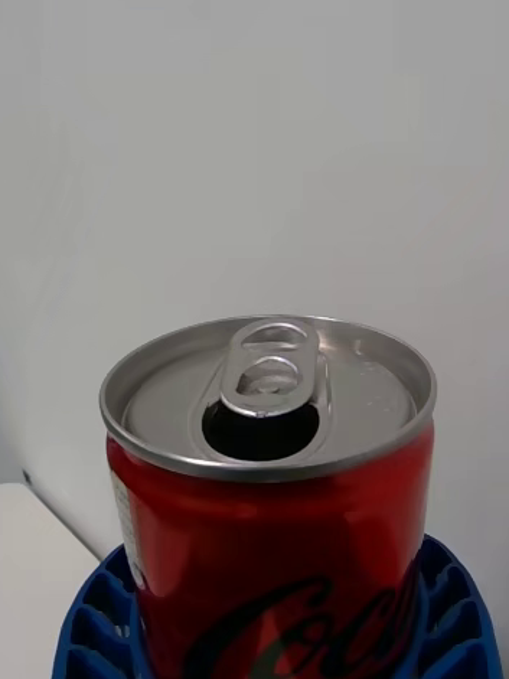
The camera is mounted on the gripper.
nearest pick (the point at 180,25, the point at 485,199): The point at 485,199.
lens-to-point at 18,191 distance: 52 centimetres.
the point at 209,117 depth value: 29 centimetres.
the point at 437,28 depth (from camera): 19 centimetres.
the point at 209,117 to the point at 482,55 dist: 15 centimetres.
range to the point at 482,55: 18 centimetres.
range to the point at 443,361: 22 centimetres.
